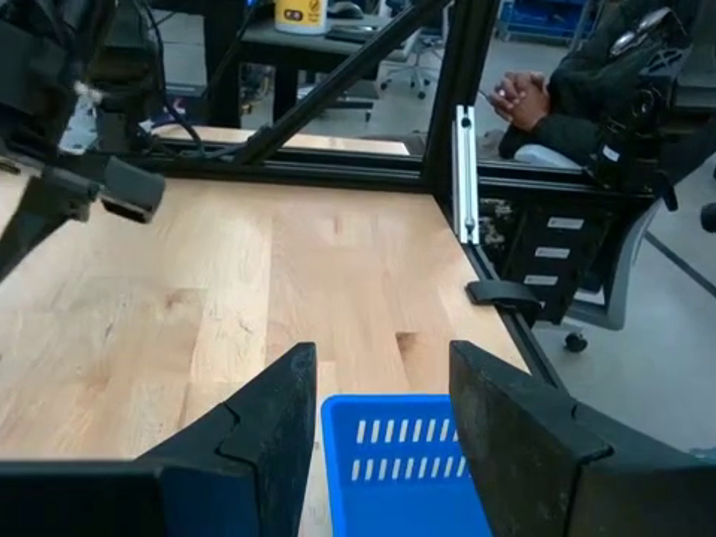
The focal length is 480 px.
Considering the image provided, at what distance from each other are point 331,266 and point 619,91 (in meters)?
0.87

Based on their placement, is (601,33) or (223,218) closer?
(223,218)

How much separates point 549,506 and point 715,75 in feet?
2.02

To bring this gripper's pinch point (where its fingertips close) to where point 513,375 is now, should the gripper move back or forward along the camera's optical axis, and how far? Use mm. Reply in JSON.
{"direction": "back", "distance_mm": 23}

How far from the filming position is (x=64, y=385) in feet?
0.89

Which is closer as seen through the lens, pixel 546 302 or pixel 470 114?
pixel 470 114

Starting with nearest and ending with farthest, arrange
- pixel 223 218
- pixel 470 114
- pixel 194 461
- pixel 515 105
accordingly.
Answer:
pixel 194 461 < pixel 223 218 < pixel 470 114 < pixel 515 105

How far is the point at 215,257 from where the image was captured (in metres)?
0.40

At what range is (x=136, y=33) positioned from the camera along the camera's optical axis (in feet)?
1.46

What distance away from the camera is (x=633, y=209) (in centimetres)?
60.3

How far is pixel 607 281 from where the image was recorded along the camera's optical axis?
42.75 inches

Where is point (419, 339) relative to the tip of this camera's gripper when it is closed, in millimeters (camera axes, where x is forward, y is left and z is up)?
(242, -39, -31)

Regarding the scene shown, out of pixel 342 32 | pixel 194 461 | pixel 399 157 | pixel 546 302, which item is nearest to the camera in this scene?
pixel 194 461

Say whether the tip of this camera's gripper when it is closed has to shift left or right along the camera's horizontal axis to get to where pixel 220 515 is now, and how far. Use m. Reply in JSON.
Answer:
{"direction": "left", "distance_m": 0.018}

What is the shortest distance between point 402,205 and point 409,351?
23.3 cm

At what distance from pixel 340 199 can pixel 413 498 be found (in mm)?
343

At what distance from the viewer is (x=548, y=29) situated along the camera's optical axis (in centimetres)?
562.3

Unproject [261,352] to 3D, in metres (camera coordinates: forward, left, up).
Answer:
(0.318, 0.064, -0.056)

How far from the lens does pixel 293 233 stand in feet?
1.48

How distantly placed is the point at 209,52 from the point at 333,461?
0.92m

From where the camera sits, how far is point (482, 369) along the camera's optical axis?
0.09 metres

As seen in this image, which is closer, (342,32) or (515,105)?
(342,32)

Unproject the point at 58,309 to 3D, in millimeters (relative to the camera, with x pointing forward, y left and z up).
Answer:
(324, 209, -29)

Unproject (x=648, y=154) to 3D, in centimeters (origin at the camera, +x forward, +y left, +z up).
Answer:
(57.4, -33.6, 13.2)

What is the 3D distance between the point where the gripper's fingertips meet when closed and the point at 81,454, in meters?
0.21

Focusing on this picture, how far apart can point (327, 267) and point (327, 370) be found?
12.1 centimetres

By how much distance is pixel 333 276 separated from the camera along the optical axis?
1.322 feet
